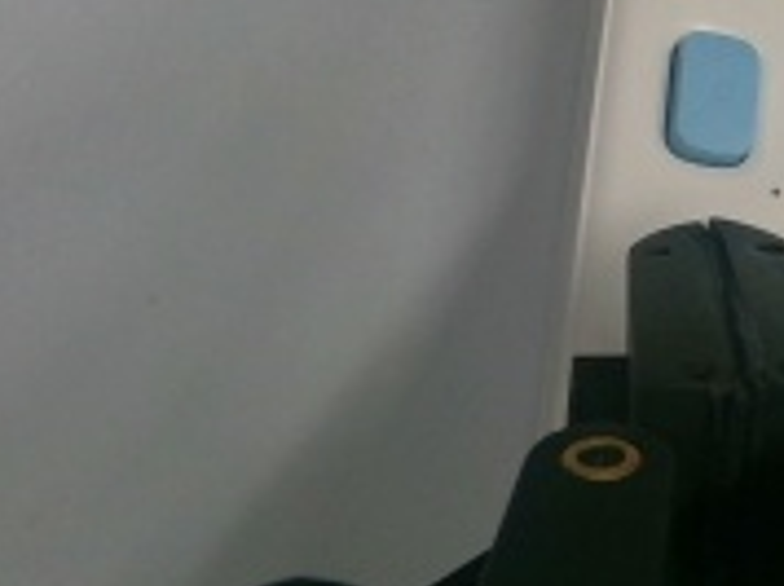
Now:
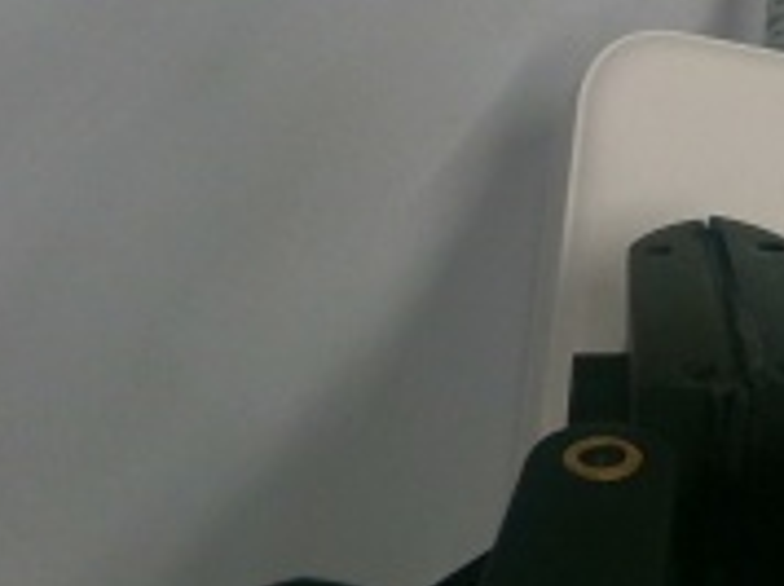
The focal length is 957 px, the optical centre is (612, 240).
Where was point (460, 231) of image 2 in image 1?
[520, 7]
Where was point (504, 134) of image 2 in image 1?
out of view
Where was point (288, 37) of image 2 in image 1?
out of view
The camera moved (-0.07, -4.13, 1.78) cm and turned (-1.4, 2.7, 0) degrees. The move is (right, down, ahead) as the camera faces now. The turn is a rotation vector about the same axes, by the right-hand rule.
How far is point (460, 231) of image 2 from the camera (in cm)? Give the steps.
Same point in image 1: (520, 7)
Lens distortion: small
Corrected for the turn = (520, 7) rotated by (1.4, -2.7, 0) degrees = (474, -19)
Disparity in y = -19 − 231 = -250 px
Pixels from centre = -19 − 240 = -259 px
Depth = (focal length × move down − pixels from centre × move ahead) / disparity = (957 × (-4.13) − (-259) × 1.78) / (-250) = (-3952.41 − (-461.02)) / (-250) = -3491.39 / (-250) = 14.0 cm
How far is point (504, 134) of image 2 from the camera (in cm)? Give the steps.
Same point in image 1: out of view, so can't triangulate
Depth by eye ≈ 14.5 cm
